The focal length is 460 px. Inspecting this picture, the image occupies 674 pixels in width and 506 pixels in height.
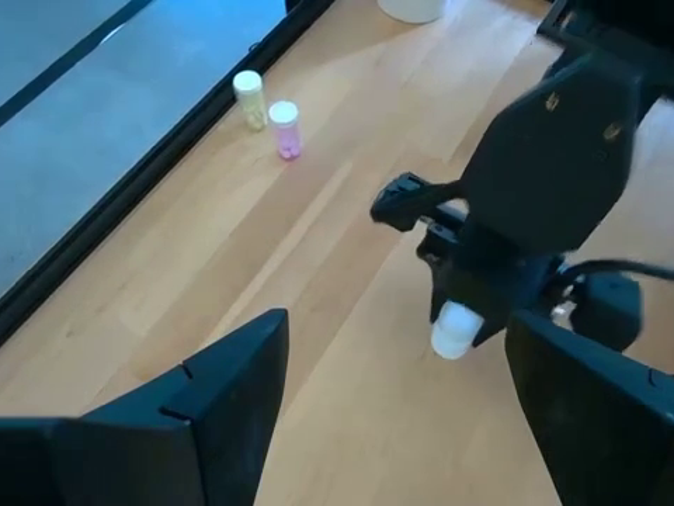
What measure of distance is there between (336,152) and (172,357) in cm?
26.4

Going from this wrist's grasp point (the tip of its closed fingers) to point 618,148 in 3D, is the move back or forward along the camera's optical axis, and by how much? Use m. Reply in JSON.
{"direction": "forward", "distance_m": 0.055}

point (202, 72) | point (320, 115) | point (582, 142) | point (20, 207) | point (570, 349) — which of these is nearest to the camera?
point (570, 349)

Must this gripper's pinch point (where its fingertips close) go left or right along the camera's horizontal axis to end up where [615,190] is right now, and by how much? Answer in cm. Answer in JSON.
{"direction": "right", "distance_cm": 9.3}

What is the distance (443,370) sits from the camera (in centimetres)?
39.2

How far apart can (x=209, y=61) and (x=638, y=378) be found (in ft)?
6.288

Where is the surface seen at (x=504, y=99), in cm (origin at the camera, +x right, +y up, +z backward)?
(19.8, 18.2, -52.8)

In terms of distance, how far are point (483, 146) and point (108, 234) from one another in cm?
39.0

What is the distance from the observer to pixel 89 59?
5.864 ft

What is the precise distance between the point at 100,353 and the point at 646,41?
0.442 meters

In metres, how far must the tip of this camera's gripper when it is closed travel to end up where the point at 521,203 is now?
0.112

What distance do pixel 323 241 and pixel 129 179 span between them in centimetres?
20.5

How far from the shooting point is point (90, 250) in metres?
0.445

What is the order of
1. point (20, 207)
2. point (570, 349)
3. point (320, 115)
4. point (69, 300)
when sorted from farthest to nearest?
point (20, 207) > point (320, 115) > point (69, 300) > point (570, 349)

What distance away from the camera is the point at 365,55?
22.03 inches

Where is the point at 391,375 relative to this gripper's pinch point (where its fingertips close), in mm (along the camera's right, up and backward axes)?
(32, -87, -283)

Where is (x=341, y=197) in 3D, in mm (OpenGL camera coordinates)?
(6, 57, -470)

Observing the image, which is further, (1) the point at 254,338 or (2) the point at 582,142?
(2) the point at 582,142

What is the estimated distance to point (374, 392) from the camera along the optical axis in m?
0.385

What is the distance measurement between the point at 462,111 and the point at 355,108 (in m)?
0.123

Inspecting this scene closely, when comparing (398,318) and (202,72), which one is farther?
(202,72)

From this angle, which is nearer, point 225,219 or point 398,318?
point 398,318

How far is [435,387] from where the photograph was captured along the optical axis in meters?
0.386

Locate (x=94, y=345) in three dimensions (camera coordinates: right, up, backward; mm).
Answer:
(-213, -81, -406)

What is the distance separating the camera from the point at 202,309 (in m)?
0.420

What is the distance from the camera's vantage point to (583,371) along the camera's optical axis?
0.245 ft

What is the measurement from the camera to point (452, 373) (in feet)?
1.282
